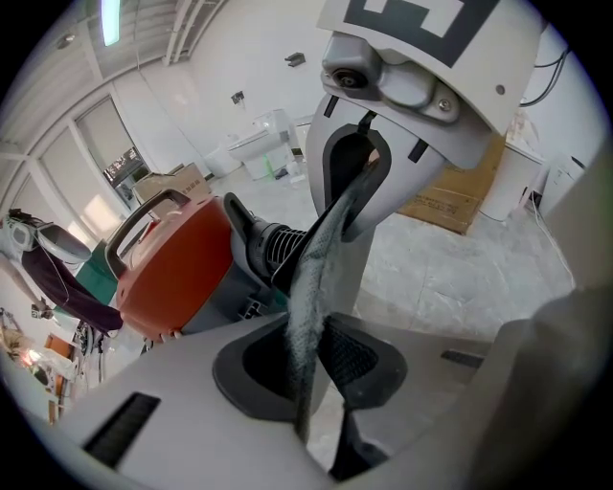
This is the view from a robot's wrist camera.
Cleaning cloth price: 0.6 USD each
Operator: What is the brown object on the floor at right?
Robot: It is a cardboard box.
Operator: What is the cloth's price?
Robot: 0.6 USD each
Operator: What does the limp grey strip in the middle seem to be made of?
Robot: Fuzzy fabric
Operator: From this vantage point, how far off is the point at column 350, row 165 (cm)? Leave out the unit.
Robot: 12.2
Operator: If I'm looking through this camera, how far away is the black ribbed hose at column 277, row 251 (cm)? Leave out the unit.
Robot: 13.2
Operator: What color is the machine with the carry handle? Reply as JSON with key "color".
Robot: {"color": "red-orange"}
